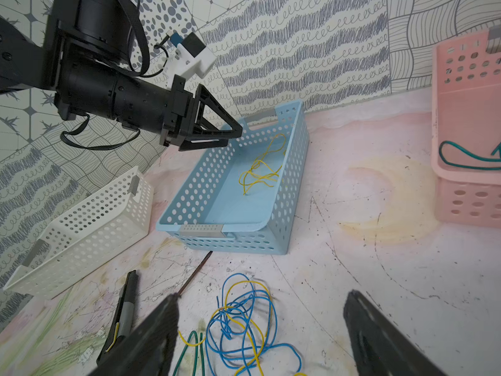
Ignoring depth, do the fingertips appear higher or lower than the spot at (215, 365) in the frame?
higher
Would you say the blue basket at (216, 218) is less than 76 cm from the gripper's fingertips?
yes
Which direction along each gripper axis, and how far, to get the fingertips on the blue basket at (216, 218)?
left by 9.0 cm; down by 15.5 cm; forward by 28.1 cm
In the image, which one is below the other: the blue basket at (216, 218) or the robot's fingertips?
the robot's fingertips
